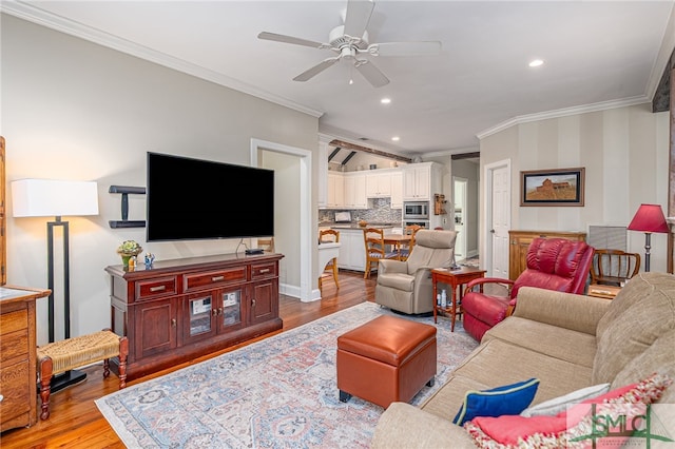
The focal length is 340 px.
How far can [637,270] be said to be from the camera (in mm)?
4145

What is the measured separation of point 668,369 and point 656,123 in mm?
4868

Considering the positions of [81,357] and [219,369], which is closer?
[81,357]

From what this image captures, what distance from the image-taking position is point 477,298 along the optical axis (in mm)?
3129

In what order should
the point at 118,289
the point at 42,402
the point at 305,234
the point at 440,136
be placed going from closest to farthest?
the point at 42,402
the point at 118,289
the point at 305,234
the point at 440,136

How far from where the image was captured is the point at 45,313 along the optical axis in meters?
2.55

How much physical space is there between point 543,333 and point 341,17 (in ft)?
8.70

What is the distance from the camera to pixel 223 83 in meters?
3.65

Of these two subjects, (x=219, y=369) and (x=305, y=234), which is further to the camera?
(x=305, y=234)

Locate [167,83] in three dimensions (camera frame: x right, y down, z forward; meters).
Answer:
(-1.63, -1.35, 3.23)

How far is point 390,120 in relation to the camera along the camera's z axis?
5.39 meters

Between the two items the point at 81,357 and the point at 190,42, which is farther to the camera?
the point at 190,42

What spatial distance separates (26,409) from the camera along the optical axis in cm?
198

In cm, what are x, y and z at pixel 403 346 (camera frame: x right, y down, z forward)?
(41, 76, 210)

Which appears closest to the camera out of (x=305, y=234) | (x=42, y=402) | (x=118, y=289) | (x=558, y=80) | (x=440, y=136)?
(x=42, y=402)

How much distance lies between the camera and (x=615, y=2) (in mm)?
2354

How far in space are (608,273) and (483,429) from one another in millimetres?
4826

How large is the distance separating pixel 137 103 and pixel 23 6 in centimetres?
90

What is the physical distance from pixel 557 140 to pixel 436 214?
127 inches

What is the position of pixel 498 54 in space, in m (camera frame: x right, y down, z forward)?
(1.48, -1.57, 3.10)

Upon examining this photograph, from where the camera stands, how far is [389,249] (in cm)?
726

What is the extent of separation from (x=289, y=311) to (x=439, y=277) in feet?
6.36

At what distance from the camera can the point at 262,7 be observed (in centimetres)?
241
